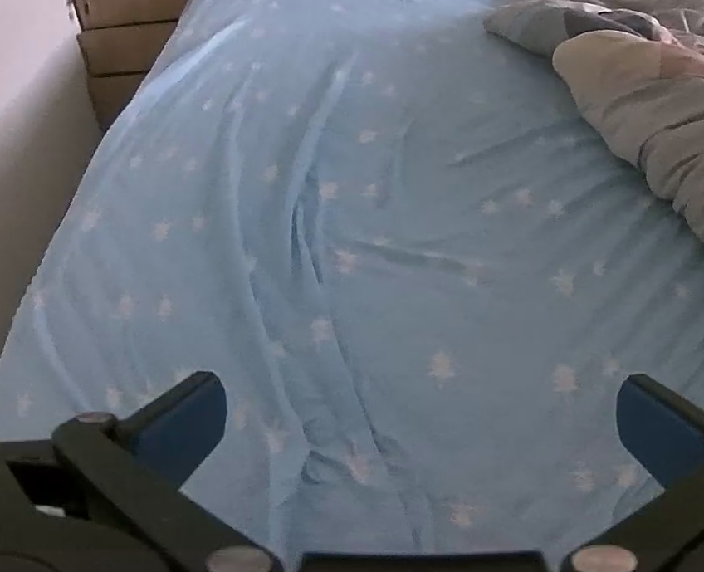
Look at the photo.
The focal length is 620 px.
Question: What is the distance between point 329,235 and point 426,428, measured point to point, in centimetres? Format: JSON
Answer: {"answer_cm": 29.4}

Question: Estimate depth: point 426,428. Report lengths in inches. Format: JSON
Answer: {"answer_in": 23.8}

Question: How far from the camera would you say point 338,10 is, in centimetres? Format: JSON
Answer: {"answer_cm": 120.7}

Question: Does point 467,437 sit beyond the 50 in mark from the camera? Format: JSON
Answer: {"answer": false}

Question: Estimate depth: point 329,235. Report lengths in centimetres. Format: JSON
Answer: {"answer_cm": 78.7}

